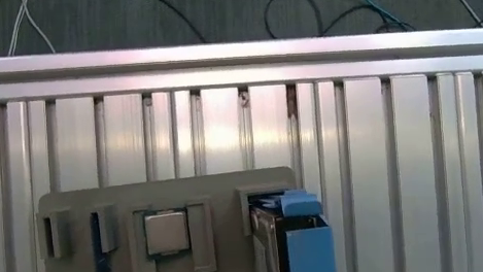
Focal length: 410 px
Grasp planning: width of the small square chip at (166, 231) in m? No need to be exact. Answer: 0.03 m
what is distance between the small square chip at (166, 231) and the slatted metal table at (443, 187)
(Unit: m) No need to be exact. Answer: 0.23 m
